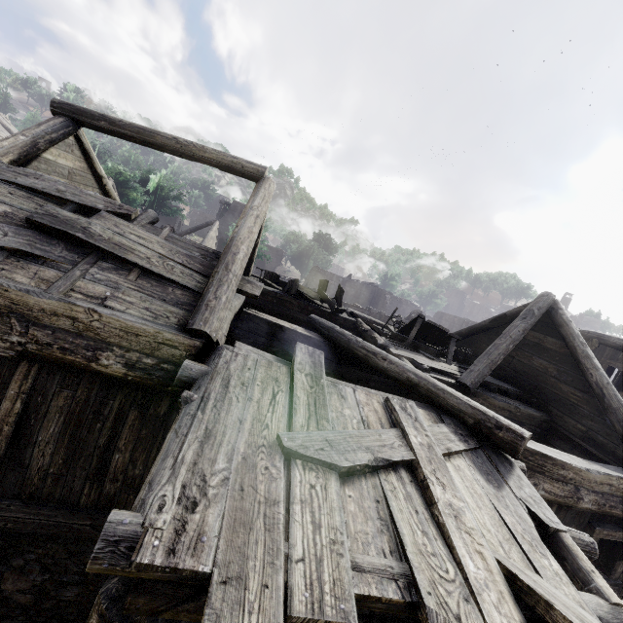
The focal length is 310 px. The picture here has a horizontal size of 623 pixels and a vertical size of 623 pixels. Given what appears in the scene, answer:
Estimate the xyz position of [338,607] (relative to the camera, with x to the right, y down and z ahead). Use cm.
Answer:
(18, 198, 208)

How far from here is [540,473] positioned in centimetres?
555

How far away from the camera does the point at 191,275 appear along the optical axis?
5.16 metres

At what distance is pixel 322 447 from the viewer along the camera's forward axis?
10.5 feet

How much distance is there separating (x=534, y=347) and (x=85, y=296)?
11505 mm

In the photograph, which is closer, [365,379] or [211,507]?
[211,507]

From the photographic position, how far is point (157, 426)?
436 cm

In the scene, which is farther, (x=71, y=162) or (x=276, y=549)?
(x=71, y=162)

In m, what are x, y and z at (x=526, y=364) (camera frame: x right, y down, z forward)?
(6.73, 1.66, 9.77)

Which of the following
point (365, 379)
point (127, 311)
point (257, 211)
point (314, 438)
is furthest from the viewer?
point (365, 379)

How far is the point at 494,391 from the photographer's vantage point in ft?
27.6

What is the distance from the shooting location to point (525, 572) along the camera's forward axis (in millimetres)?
2838

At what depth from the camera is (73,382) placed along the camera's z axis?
4113mm

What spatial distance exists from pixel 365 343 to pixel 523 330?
17.1 ft

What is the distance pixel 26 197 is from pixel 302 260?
55.3 meters

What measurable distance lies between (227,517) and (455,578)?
191 cm

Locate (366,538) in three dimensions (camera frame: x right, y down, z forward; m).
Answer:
(0.46, 1.91, 2.62)

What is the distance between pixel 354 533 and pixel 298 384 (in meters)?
1.78

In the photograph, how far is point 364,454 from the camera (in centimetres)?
333

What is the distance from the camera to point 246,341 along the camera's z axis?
22.0 feet

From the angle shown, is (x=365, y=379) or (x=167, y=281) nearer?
(x=167, y=281)

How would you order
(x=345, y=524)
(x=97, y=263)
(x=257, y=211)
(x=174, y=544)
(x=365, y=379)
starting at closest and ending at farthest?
(x=174, y=544) → (x=345, y=524) → (x=97, y=263) → (x=257, y=211) → (x=365, y=379)

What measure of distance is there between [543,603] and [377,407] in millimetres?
2387
